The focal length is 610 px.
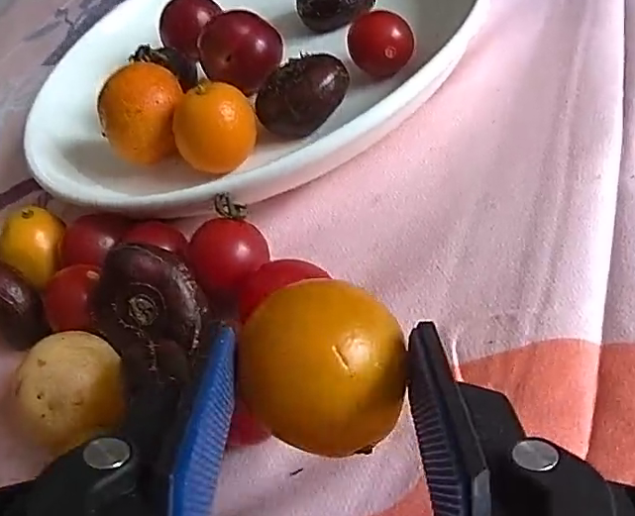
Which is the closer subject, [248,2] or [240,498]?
[240,498]

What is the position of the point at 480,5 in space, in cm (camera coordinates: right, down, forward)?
(6.7, -10.2, 22.8)

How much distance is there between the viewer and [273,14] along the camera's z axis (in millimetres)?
346

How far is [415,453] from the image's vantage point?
0.527ft

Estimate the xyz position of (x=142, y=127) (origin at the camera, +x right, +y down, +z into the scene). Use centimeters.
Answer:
(-7.6, -5.5, 25.1)

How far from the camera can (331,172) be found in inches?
9.79

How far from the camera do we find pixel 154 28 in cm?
36.9

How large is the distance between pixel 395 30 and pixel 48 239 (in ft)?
0.572

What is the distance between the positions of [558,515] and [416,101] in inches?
6.97

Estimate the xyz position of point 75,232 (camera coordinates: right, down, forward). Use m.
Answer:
(-0.099, -0.009, 0.238)

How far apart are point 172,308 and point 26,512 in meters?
0.125

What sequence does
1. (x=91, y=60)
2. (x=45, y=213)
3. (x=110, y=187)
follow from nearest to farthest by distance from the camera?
(x=45, y=213) < (x=110, y=187) < (x=91, y=60)

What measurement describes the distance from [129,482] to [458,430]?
47 mm

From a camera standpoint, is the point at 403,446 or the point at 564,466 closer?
the point at 564,466

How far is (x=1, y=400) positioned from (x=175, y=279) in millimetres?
106

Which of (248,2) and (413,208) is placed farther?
(248,2)

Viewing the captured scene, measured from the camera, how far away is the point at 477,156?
225mm

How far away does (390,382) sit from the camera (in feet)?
0.392

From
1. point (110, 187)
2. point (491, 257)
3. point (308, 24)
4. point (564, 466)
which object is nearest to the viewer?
point (564, 466)

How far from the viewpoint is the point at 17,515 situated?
0.071 m

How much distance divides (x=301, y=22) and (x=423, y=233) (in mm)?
180

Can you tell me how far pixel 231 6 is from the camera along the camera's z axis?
0.368 metres

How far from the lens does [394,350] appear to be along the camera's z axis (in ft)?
0.400
